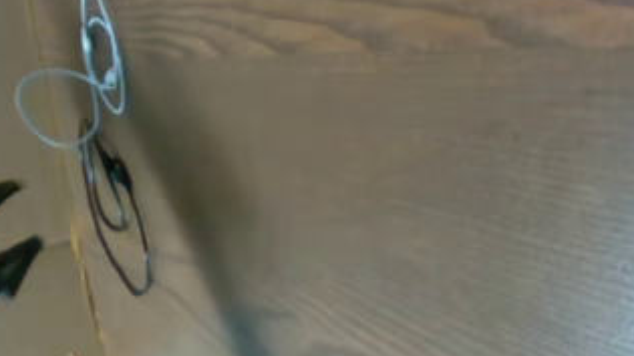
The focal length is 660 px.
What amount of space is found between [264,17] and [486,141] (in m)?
0.185

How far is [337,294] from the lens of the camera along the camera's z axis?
41.1 centimetres

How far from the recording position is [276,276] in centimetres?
47.3

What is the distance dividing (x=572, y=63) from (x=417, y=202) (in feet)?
0.361

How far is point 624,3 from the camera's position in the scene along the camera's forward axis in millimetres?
225

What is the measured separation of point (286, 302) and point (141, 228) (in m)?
0.285

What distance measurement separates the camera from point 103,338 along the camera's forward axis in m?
0.974

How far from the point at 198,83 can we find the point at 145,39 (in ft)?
0.329

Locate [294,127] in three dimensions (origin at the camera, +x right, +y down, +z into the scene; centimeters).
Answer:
(-1.4, -3.1, 41.0)

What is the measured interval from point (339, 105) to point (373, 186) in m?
0.050

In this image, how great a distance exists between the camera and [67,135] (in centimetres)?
86.8

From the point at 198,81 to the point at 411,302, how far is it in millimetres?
254

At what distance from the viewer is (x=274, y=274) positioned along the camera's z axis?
0.475m

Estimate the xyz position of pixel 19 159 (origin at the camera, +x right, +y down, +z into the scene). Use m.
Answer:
(-0.403, -0.024, 0.889)

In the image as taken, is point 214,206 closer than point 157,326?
Yes

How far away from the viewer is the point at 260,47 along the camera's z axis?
0.425 metres

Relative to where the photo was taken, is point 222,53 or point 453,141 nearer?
point 453,141

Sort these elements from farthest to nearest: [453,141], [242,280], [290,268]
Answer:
1. [242,280]
2. [290,268]
3. [453,141]

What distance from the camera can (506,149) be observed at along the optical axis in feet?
0.912

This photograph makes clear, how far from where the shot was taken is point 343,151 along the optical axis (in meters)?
0.374

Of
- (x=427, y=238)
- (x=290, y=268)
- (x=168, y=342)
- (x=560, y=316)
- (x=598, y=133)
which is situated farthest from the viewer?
(x=168, y=342)

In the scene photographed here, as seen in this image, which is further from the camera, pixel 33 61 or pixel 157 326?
pixel 33 61

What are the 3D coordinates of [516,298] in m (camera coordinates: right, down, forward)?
(0.090, 0.054, 0.289)
